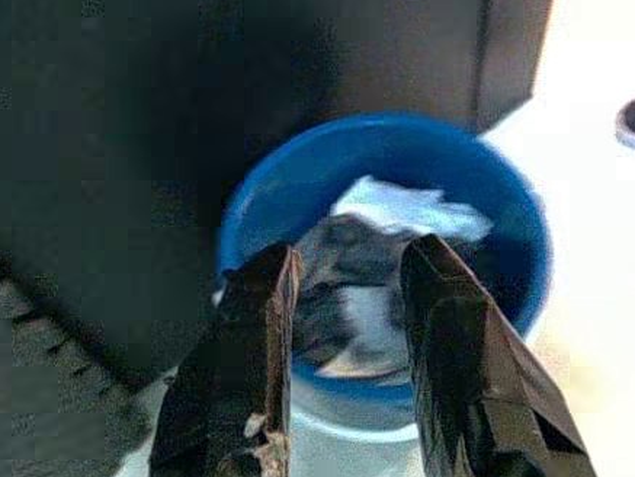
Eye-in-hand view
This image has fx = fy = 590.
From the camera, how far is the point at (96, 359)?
Around 616 mm
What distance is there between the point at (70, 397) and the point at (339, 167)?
Around 353 mm
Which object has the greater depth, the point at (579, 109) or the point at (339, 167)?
The point at (579, 109)
